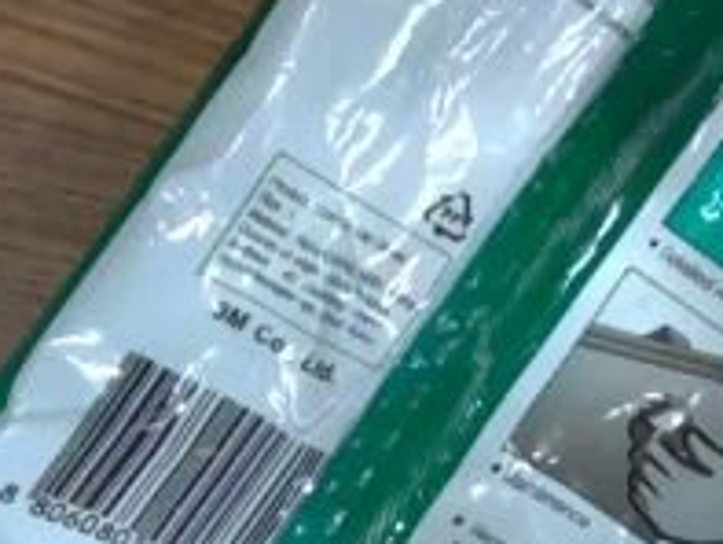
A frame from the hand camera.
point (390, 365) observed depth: 200mm.
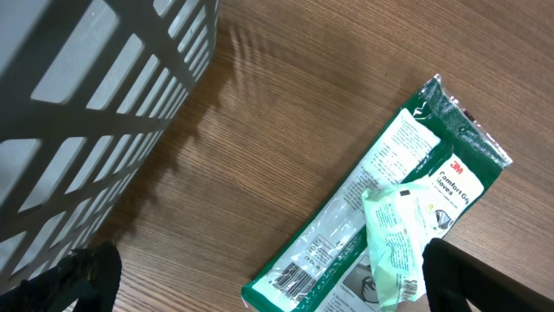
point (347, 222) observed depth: 287mm.
